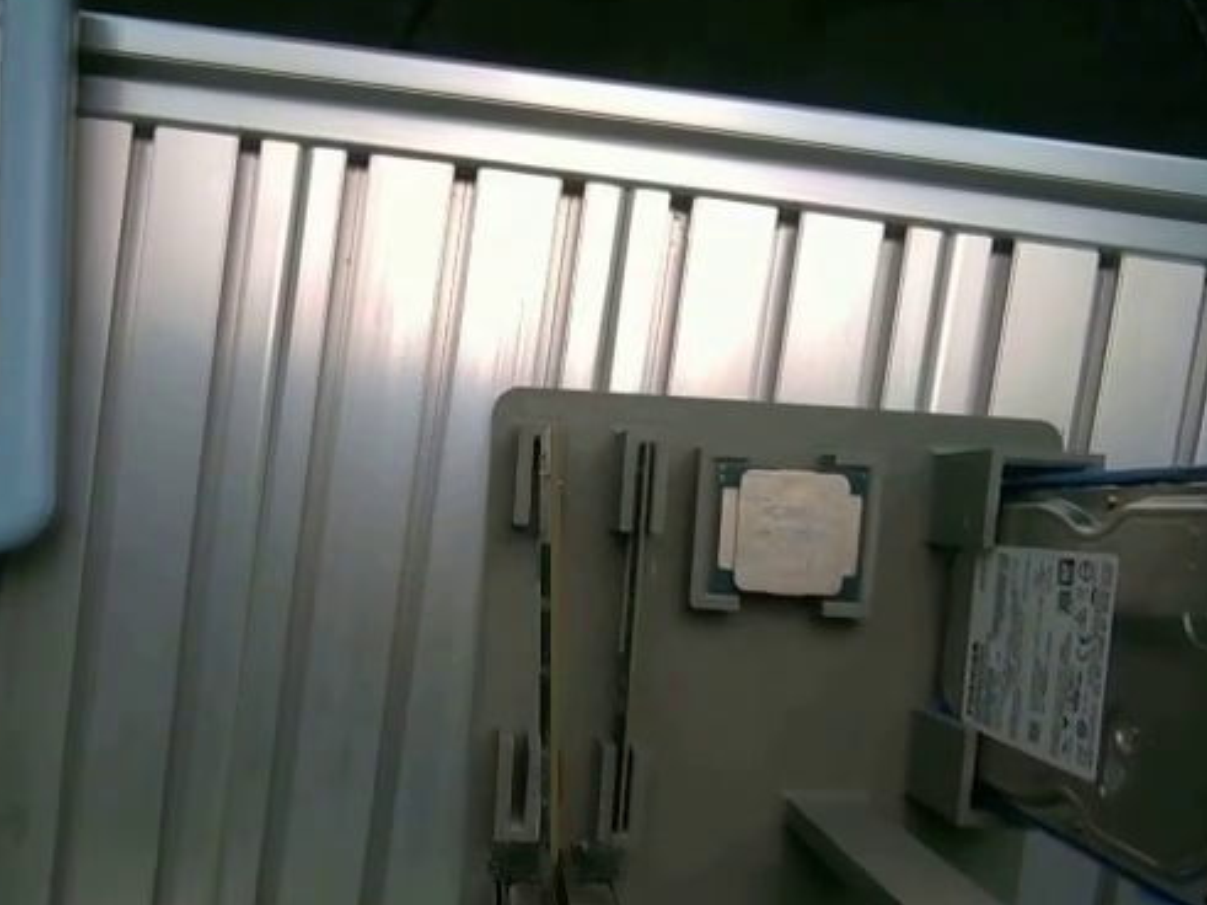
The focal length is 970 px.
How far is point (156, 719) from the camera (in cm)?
36.4
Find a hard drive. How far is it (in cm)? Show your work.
Position in the image: (1107, 638)
Endpoints: (1101, 473), (1101, 857)
Span in the image = 857 - 473 = 384 px
True span ≈ 10.7 cm
Distance = focal length · true span / span in the image = 970 · 10.7 / 384 = 27.0 cm
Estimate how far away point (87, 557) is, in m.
0.361
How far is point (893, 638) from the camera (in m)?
0.352
